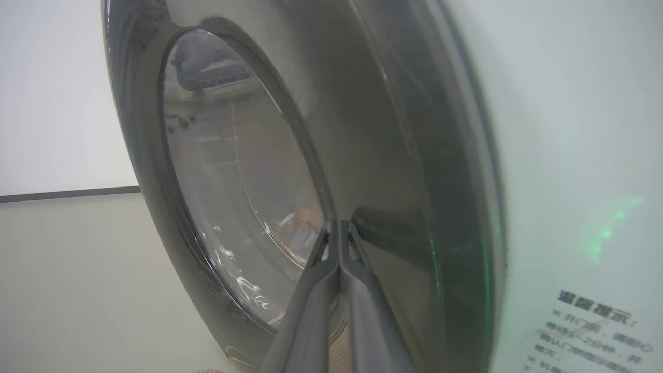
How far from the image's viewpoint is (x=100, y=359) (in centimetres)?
53.1

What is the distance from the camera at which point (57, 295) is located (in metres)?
0.62

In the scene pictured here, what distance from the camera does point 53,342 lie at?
581mm
